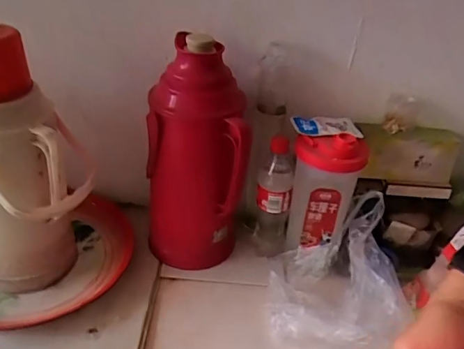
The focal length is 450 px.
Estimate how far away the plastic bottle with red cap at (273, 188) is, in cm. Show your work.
Edge pixels: (280, 135), (265, 255)
Actual size ≈ 22.3 cm
Apparent size = √((280 - 265)² + (255 - 135)²) = 121 px
Depth = focal length · actual size / apparent size = 450 · 22.3 / 121 = 82.9 cm
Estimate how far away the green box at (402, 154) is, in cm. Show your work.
Edge pixels: (361, 131), (461, 140)
Actual size ≈ 18.6 cm
Apparent size = √((461 - 361)² + (140 - 131)²) = 100 px
Depth = focal length · actual size / apparent size = 450 · 18.6 / 100 = 83.7 cm
